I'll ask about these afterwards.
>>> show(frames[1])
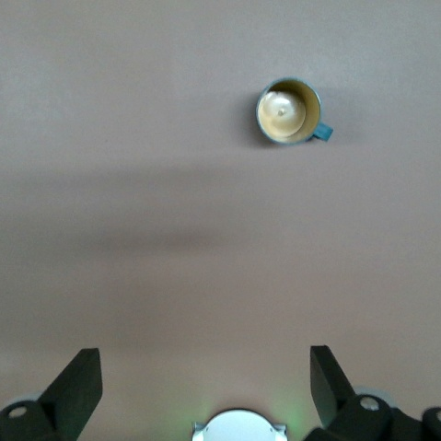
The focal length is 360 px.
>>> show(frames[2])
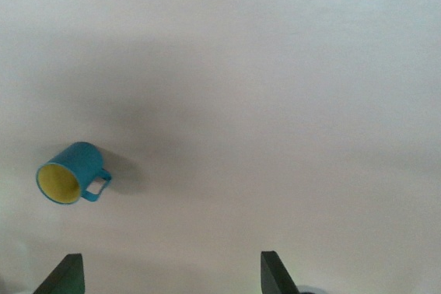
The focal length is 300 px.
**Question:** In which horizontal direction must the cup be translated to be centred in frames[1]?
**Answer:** left

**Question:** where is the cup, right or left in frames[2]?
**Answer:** left

